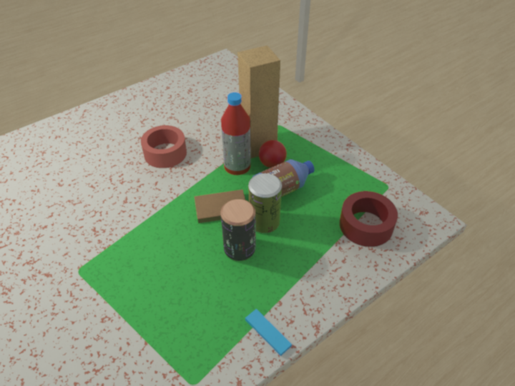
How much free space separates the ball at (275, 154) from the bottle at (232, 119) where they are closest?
2.0 centimetres
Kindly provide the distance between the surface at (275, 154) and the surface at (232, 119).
14.1 centimetres
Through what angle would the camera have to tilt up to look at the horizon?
47 deg
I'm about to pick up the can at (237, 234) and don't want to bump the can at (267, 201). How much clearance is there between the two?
2.2 centimetres
